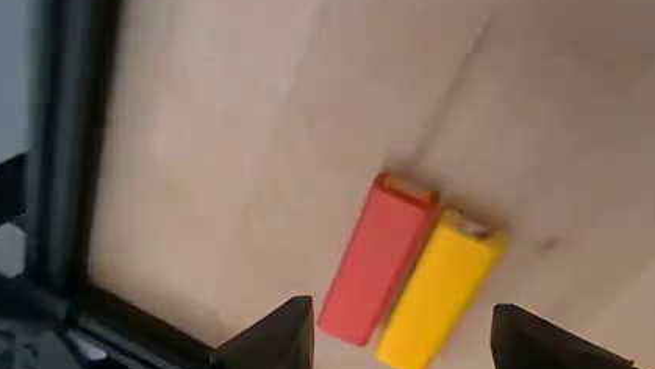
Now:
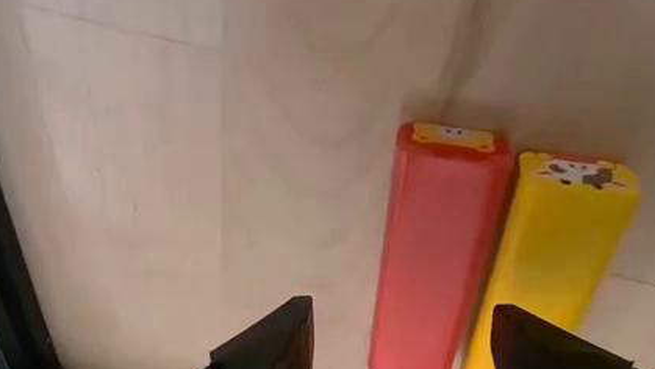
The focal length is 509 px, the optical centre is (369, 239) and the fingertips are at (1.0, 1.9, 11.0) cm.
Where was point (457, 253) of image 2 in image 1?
[391, 260]
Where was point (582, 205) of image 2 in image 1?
[469, 247]
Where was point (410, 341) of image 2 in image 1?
[349, 310]
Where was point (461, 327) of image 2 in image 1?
[385, 308]
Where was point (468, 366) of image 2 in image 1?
[382, 337]
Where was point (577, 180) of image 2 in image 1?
[470, 232]
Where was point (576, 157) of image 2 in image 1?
[475, 218]
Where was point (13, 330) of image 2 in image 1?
[76, 220]
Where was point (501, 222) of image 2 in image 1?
[421, 248]
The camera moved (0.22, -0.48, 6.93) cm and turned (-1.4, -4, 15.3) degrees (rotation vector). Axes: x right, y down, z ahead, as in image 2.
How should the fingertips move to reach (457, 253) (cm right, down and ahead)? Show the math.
Match in image 1: (391, 260)
Lens distortion: small
Without the rotation = (391, 260) rotated by (1.4, 4, -15.3) degrees = (429, 236)
Disparity in x = 429 − 457 = -28 px
Pixels from centre = 429 − 369 = 60 px
Depth = (focal length × move right − pixels from centre × move ahead) / disparity = (509 × 0.22 − 60 × 6.93) / (-28) = (111.98 − 415.8) / (-28) = -303.82 / (-28) = 10.9 cm
Right of the camera = (x − centre x) × depth / focal length = (457 − 369) × 10.9 / 509 = 1.9 cm
Down from the camera = (y − centre y) × depth / focal length = (253 − 239) × 10.9 / 509 = 0.3 cm
Offset = (right, down, depth) − fingertips = (1.9, 0.3, 10.9) − (1.0, 1.9, 11.0) = (0.9, -1.6, -0.1) cm
Would closing now pinch that exact spot? maybe
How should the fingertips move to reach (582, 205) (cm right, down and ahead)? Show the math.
Match in image 1: (469, 247)
Lens distortion: small
Without the rotation = (469, 247) rotated by (1.4, 4, -15.3) degrees = (503, 203)
Disparity in x = 503 − 582 = -79 px
Pixels from centre = 503 − 369 = 134 px
Depth = (focal length × move right − pixels from centre × move ahead) / disparity = (509 × 0.22 − 134 × 6.93) / (-79) = (111.98 − 928.62) / (-79) = -816.64 / (-79) = 10.3 cm
Right of the camera = (x − centre x) × depth / focal length = (582 − 369) × 10.3 / 509 = 4.3 cm
Down from the camera = (y − centre y) × depth / focal length = (205 − 239) × 10.3 / 509 = -0.7 cm
Offset = (right, down, depth) − fingertips = (4.3, -0.7, 10.3) − (1.0, 1.9, 11.0) = (3.3, -2.6, -0.7) cm
Would closing now pinch that exact spot? no
